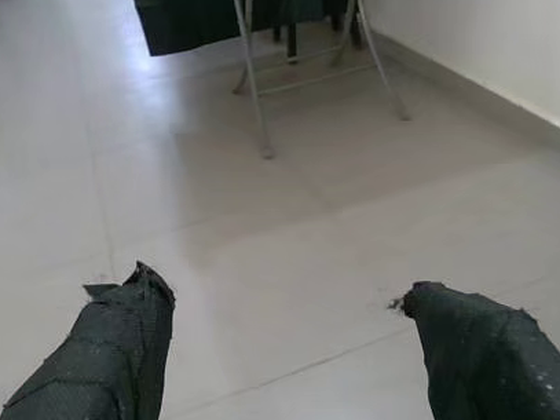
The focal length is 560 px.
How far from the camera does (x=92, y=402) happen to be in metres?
0.064

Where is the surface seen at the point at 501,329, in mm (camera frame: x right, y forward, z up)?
(31, 79, -17)

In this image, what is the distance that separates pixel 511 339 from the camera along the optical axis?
0.250ft

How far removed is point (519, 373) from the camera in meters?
0.072

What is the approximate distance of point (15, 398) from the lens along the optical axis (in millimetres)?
68

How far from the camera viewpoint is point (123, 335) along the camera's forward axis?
0.252ft

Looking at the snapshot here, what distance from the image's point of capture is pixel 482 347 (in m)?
0.081

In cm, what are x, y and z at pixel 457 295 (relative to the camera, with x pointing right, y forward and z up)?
(2.9, 9.4, -1.4)

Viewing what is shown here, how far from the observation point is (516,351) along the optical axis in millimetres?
74

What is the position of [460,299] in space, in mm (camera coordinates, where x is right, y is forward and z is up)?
(29, 92, -15)

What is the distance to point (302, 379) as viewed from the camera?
1072 mm

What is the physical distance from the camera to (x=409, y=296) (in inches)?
4.39
